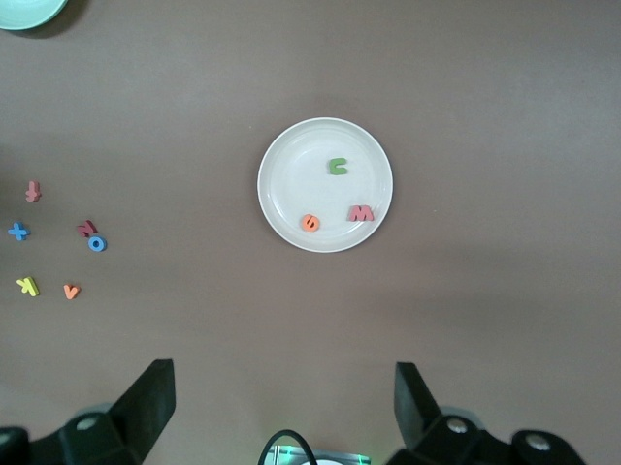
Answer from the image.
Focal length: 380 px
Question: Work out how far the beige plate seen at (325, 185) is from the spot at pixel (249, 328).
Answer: 10.8 inches

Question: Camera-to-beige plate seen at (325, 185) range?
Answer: 22.4 inches

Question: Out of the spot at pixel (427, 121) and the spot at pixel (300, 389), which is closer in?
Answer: the spot at pixel (427, 121)

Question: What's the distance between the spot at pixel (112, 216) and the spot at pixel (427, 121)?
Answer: 20.2 inches

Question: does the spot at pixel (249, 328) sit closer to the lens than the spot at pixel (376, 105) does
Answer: no

